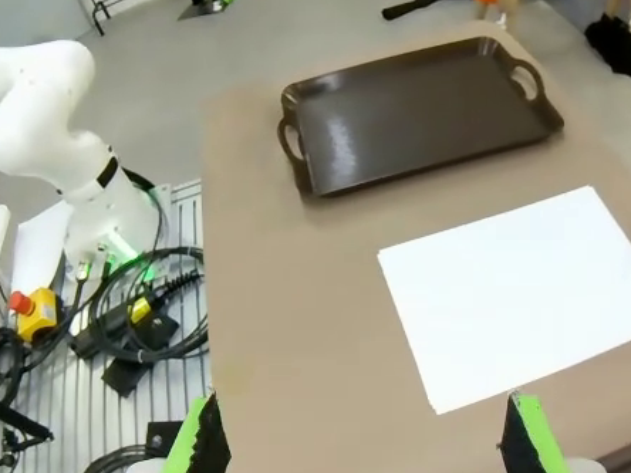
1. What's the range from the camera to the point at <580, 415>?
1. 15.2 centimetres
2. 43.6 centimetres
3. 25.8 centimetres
2.
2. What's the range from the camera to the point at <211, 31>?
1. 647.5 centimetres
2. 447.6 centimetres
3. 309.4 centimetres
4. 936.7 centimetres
3.
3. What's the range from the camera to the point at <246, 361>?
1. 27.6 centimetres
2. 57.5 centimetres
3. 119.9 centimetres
2.
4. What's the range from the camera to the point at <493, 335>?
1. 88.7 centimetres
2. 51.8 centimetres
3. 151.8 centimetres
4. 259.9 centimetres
2.
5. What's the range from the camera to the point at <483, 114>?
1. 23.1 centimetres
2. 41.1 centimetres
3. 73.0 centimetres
3.
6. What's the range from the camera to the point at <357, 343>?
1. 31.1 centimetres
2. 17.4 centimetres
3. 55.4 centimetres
3.
